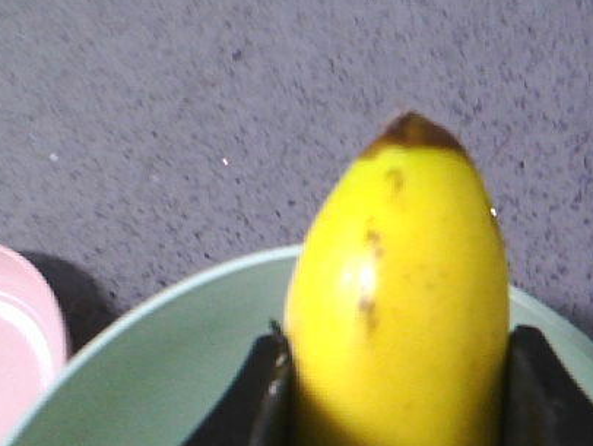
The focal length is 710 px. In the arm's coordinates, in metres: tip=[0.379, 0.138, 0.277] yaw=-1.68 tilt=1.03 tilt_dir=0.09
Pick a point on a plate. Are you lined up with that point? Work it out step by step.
Plate: pixel (145, 382)
Where the gripper would land, going straight down: (373, 382)
Error right in the image ≈ -0.099 m
Error up in the image ≈ 0.042 m
Image right, in the arm's axes = (cos(yaw), sin(yaw)) = (cos(-1.68), sin(-1.68)) = (-0.109, -0.994)
Image up, in the arm's axes = (-sin(yaw), cos(yaw)) = (0.994, -0.109)
Move = error right × image right + error up × image up = -0.099 × (-0.109, -0.994) + 0.042 × (0.994, -0.109) = (0.053, 0.094) m
Target = tip + move = (0.379, 0.138) + (0.053, 0.094) = (0.432, 0.232) m
Length of the move = √(0.053² + 0.094²) = 0.108 m
Lined up (within 0.02 m)? 0.108 ≥ 0.02, so no
